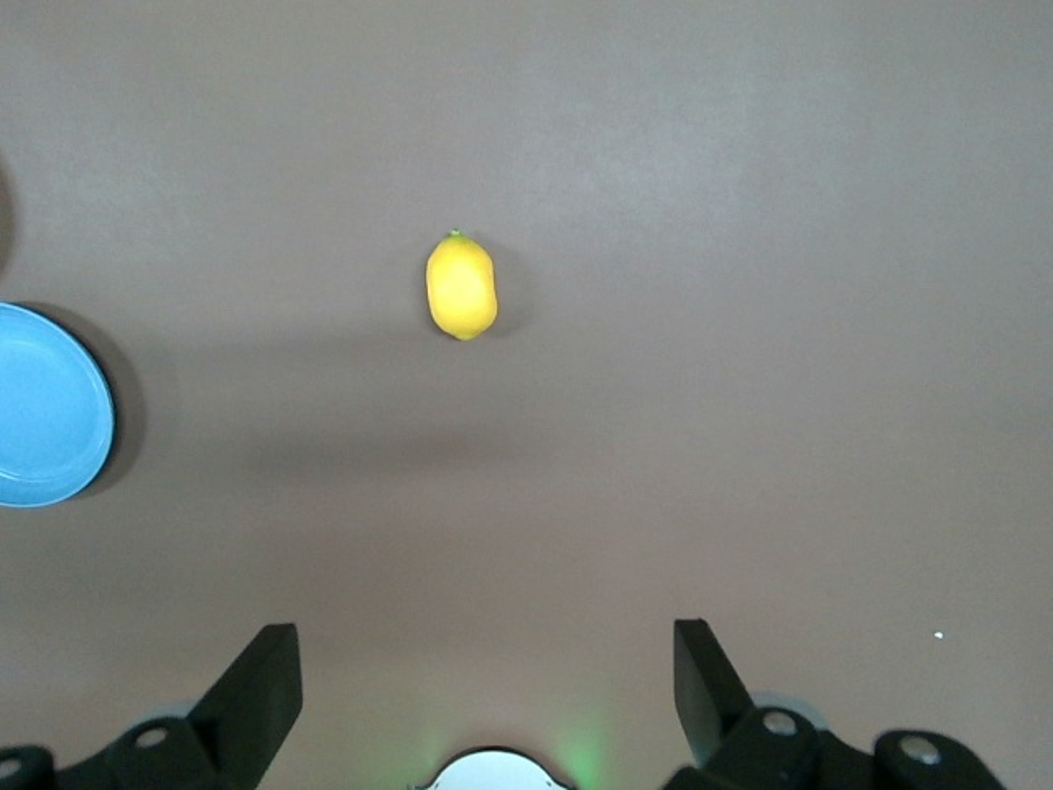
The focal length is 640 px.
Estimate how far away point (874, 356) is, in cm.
58.5
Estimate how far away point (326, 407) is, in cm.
60.8
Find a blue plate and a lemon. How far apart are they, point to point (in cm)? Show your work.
Blue plate: at (56, 404), depth ≈ 60.1 cm
Lemon: at (463, 297), depth ≈ 51.3 cm
Difference in the image plane ≈ 40.7 cm
Depth difference = 60.1 − 51.3 = 8.8 cm
Distance = √(difference in the image plane² + depth difference²) = √(40.7² + 8.8²) = 41.6 cm
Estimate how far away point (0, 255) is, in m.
0.576
